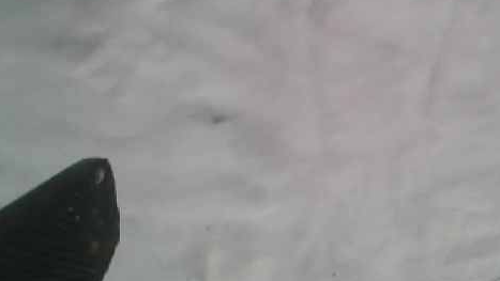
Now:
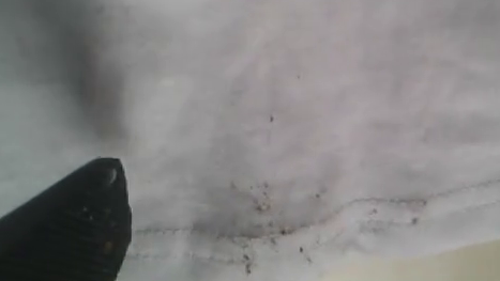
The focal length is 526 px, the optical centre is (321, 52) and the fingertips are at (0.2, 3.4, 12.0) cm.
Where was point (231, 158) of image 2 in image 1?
out of view
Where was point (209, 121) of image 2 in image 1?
out of view
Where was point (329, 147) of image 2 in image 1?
out of view
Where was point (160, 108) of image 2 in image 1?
out of view
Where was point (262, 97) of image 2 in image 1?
[325, 261]
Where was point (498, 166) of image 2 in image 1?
out of view
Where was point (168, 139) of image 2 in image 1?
out of view
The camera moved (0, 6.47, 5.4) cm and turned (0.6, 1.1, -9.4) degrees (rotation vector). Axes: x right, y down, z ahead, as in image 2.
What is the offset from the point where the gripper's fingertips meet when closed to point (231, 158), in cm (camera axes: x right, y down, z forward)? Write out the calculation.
In image 1: out of view, so can't triangulate
Depth by eye ≈ 14.3 cm
Right of the camera = (x − centre x) × depth / focal length = (231 − 321) × 14.3 / 526 = -2.4 cm
Down from the camera = (y − centre y) × depth / focal length = (158 − 52) × 14.3 / 526 = 2.9 cm
From the fingertips = (right, down, depth) − fingertips = (-2.4, 2.9, 14.3) − (0.2, 3.4, 12.0) = (-2.6, -0.5, 2.3) cm
Between the fingers? no
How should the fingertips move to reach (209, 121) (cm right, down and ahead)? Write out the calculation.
In image 1: out of view, so can't triangulate
Depth by eye ≈ 13.9 cm
Right of the camera = (x − centre x) × depth / focal length = (209 − 321) × 13.9 / 526 = -3.0 cm
Down from the camera = (y − centre y) × depth / focal length = (121 − 52) × 13.9 / 526 = 1.8 cm
From the fingertips = (right, down, depth) − fingertips = (-3.0, 1.8, 13.9) − (0.2, 3.4, 12.0) = (-3.2, -1.6, 1.9) cm
Between the fingers? no
